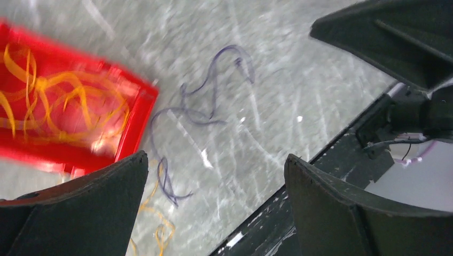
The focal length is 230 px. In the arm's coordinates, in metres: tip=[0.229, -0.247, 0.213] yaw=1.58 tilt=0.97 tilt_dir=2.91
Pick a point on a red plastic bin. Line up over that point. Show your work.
Red plastic bin: at (59, 157)
Where the gripper would land: (178, 146)
Offset right in the picture ≈ -0.131 m
Offset up in the picture ≈ -0.010 m
Picture right, in the arm's axes = (cos(yaw), sin(yaw)) = (cos(1.58), sin(1.58)) = (-0.009, 1.000)
Picture up, in the arm's axes = (-sin(yaw), cos(yaw)) = (-1.000, -0.009)
Move = offset right × picture right + offset up × picture up = -0.131 × (-0.009, 1.000) + (-0.010) × (-1.000, -0.009) = (0.011, -0.131) m
New position = tip + move = (0.229, -0.247) + (0.011, -0.131) = (0.240, -0.378) m
Distance to move = √(0.011² + (-0.131)²) = 0.131 m
Lined up already (within 0.02 m)? 0.131 ≥ 0.02, so no
